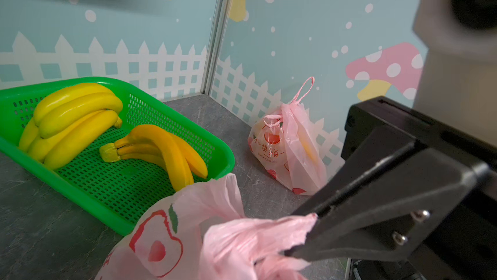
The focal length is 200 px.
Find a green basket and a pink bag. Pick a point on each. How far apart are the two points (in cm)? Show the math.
Green basket: at (116, 189), depth ≈ 37.8 cm
Pink bag: at (281, 140), depth ≈ 51.9 cm
Offset across the image ≈ 35.4 cm
Depth offset = 51.9 - 37.8 = 14.1 cm
Distance = sqrt(offset across the image^2 + depth offset^2) = sqrt(35.4^2 + 14.1^2) = 38.1 cm
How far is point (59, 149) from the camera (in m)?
0.348
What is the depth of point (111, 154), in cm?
39.8
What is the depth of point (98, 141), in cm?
43.9
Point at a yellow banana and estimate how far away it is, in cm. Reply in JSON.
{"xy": [79, 138], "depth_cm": 36.2}
